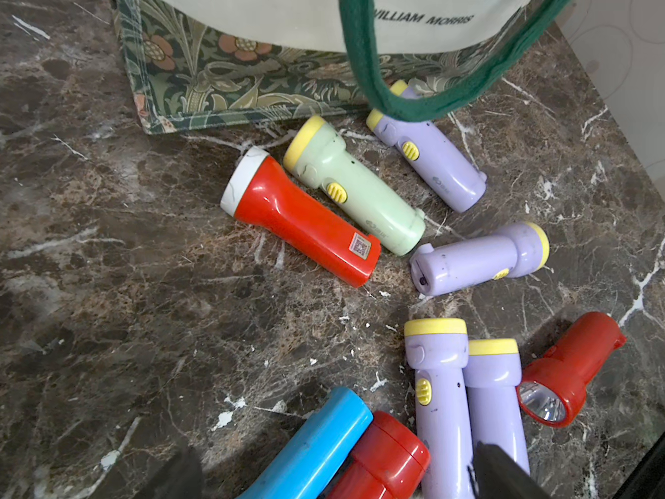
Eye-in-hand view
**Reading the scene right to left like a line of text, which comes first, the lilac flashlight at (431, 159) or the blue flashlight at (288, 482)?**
the lilac flashlight

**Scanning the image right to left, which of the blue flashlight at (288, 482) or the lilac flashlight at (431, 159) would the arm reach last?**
the blue flashlight

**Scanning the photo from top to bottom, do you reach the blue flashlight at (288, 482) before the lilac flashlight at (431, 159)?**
no

